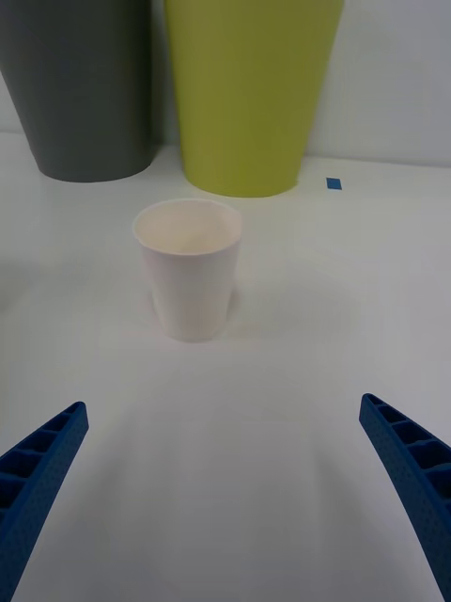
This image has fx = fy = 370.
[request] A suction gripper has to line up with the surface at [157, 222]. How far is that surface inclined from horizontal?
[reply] approx. 73 degrees
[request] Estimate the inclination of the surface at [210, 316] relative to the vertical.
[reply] approx. 8 degrees
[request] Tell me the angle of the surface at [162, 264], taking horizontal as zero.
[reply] approx. 82 degrees
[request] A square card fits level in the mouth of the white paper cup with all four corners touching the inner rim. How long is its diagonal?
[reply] approx. 6.2cm
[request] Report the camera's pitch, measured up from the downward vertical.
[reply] approx. 50 degrees
